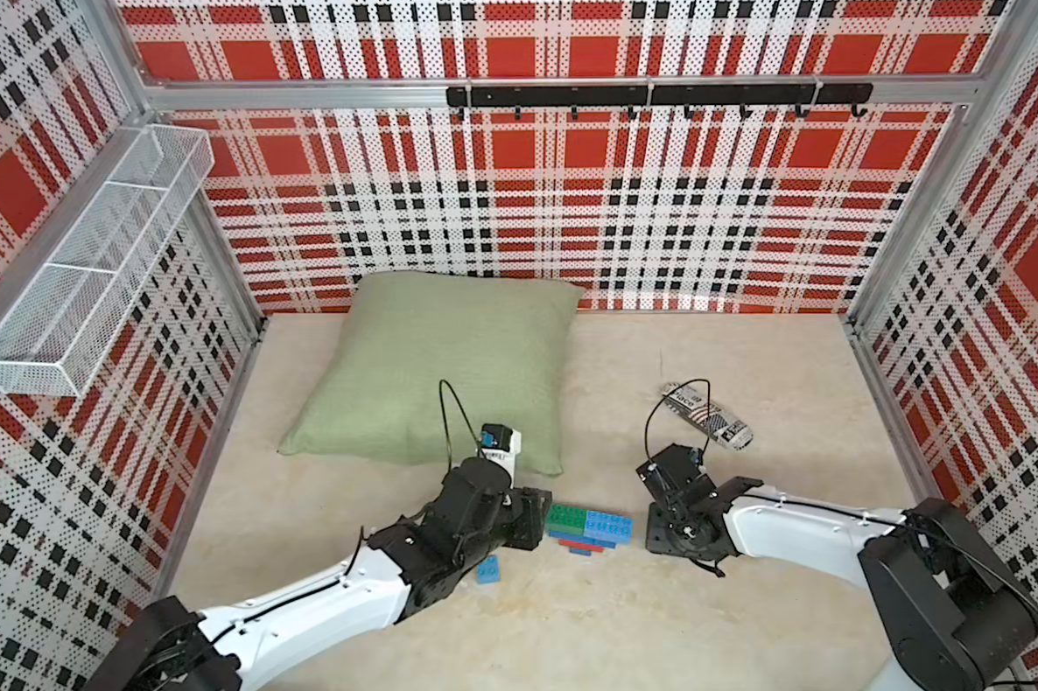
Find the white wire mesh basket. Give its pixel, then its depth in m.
(55, 343), 0.696 m
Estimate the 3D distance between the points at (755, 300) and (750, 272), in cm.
6.8
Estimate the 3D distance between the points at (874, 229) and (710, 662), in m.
0.789
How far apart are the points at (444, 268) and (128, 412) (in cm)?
57.2
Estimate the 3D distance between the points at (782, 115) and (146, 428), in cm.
106.2
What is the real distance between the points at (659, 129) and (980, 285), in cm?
53.3
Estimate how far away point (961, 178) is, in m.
0.998
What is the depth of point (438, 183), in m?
1.065
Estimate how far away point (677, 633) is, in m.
0.868
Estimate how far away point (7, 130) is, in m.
0.701
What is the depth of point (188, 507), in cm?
103.7
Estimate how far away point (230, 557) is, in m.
0.937
